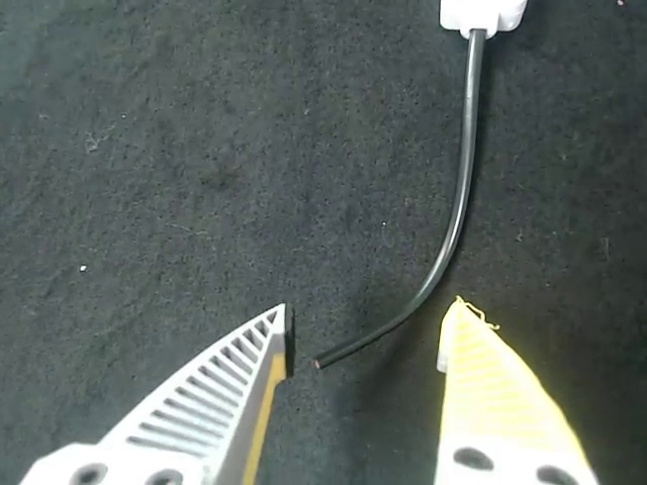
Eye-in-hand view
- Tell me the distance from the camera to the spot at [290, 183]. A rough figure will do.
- 17 cm
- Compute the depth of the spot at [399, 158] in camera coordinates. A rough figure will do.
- 16 cm
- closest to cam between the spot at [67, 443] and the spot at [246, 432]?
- The spot at [246, 432]
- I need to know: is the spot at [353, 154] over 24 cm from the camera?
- No
